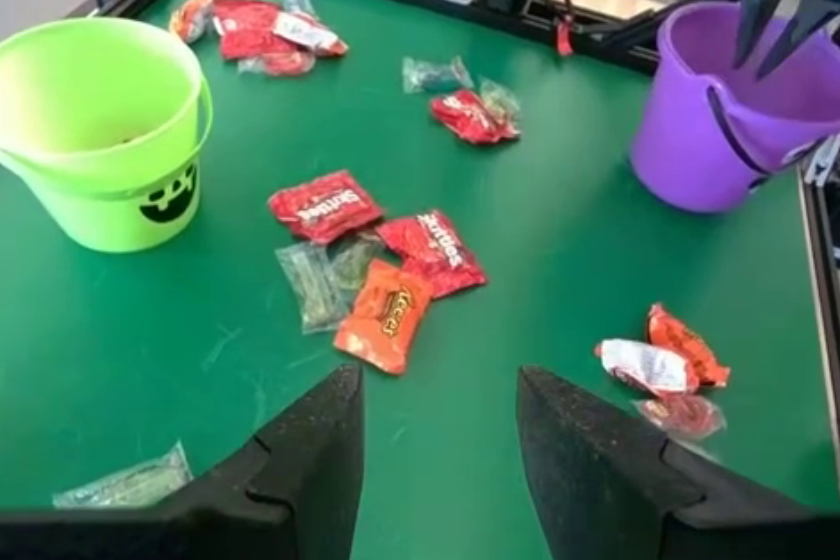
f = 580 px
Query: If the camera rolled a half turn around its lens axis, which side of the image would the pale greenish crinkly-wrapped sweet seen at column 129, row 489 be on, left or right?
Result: Right.
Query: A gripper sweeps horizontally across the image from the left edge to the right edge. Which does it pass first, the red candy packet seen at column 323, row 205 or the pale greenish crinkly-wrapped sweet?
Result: The pale greenish crinkly-wrapped sweet.
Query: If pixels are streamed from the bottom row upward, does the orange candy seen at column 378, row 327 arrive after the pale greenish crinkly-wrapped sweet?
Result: Yes.
